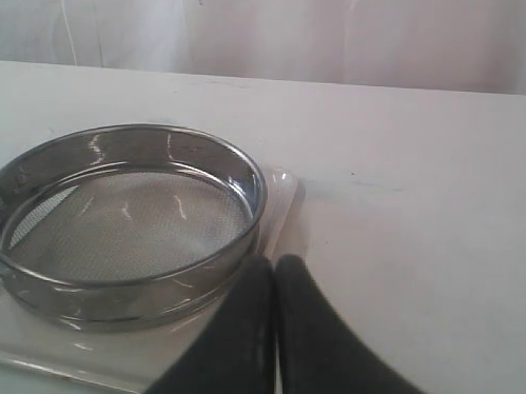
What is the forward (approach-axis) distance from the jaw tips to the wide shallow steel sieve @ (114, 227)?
274mm.
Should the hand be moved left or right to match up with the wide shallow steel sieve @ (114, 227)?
Left.
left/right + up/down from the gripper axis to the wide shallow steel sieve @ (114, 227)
Left 119mm, down 124mm.
